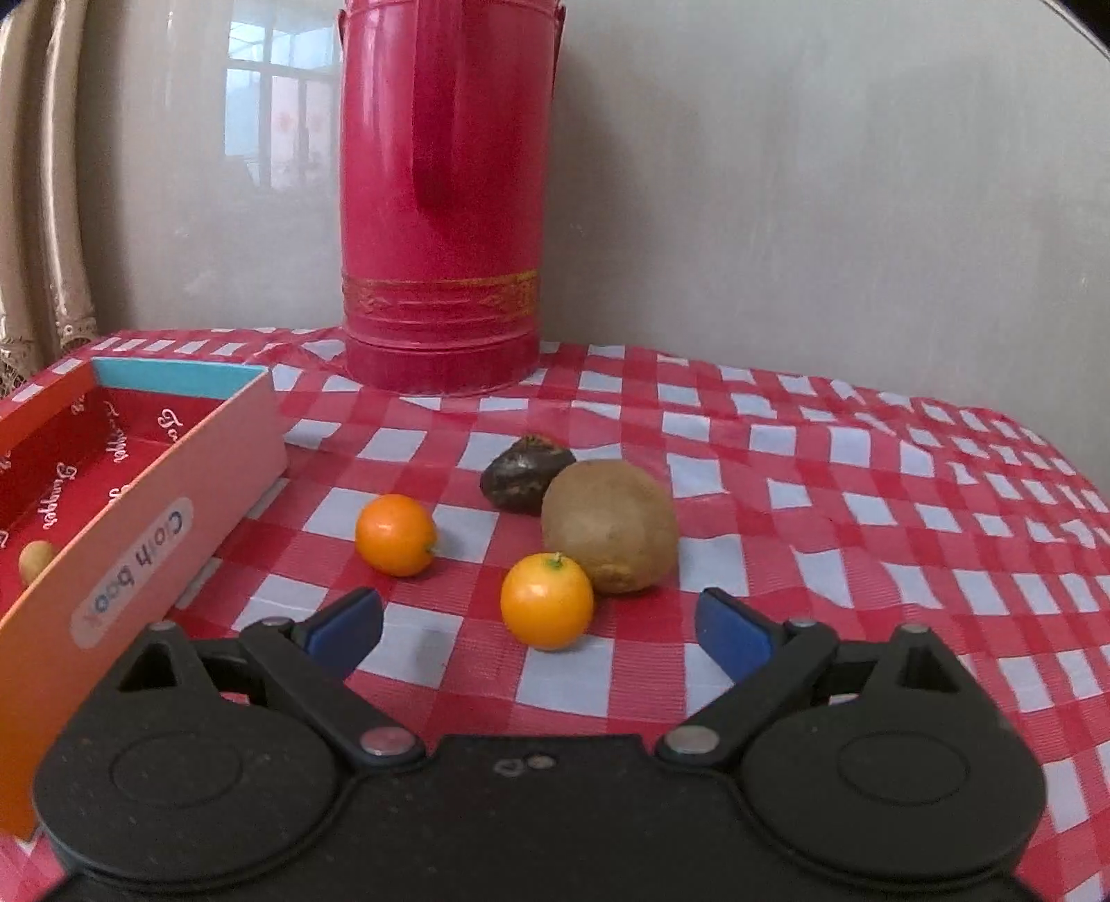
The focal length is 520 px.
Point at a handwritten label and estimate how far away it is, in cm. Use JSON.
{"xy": [140, 562], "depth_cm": 14.6}
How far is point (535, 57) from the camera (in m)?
0.245
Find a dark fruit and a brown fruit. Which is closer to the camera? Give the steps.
Dark fruit: at (514, 483), depth ≈ 22.3 cm
Brown fruit: at (607, 515), depth ≈ 18.4 cm
Comparison: 18.4 < 22.3
Closer to the camera: brown fruit
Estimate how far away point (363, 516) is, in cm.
19.2
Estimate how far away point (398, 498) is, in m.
0.196
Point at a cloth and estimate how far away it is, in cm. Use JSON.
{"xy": [865, 512], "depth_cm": 24.9}
